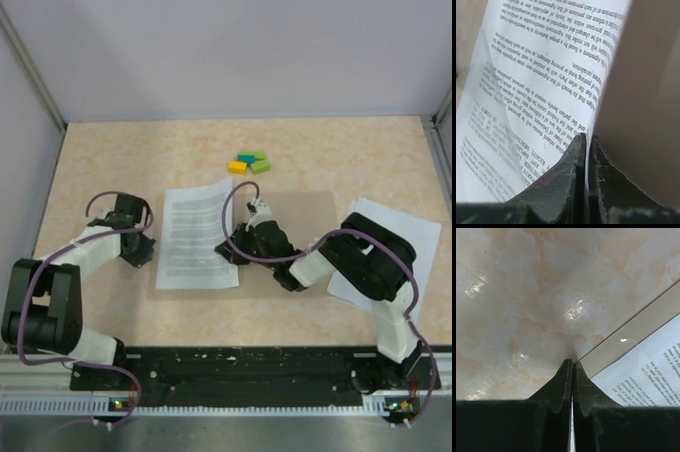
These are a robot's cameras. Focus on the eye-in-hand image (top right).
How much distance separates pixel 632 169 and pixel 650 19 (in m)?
0.065

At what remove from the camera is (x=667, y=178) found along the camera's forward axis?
0.123 m

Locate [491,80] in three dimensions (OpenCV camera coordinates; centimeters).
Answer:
(-5.3, -2.2, 23.2)

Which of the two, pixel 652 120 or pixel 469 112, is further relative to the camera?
pixel 469 112

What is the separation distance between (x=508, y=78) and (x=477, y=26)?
6.9 cm

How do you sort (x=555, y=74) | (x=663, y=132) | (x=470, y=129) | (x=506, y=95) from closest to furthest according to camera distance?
(x=663, y=132), (x=555, y=74), (x=506, y=95), (x=470, y=129)

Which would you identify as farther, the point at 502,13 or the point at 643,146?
the point at 502,13

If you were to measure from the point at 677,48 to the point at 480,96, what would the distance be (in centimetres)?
15.9

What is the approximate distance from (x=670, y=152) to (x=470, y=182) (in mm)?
166

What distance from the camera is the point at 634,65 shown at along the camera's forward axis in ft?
0.460

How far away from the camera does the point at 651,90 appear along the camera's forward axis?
0.132 meters

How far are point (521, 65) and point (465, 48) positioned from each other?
0.086 m

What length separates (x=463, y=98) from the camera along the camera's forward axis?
0.264 meters

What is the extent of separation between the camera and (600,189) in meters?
0.086

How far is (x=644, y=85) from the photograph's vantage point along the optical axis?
0.443 feet

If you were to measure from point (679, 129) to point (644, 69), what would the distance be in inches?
1.21

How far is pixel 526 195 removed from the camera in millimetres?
83

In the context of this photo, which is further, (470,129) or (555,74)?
(470,129)

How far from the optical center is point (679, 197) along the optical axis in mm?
119

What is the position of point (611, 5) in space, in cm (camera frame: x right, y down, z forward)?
(2.1, -5.2, 15.3)

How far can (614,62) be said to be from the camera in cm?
14.9

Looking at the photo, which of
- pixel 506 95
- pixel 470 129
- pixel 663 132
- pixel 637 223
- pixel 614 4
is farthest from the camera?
pixel 470 129

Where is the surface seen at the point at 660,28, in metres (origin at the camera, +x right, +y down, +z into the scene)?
(0.039, -0.035, 0.131)
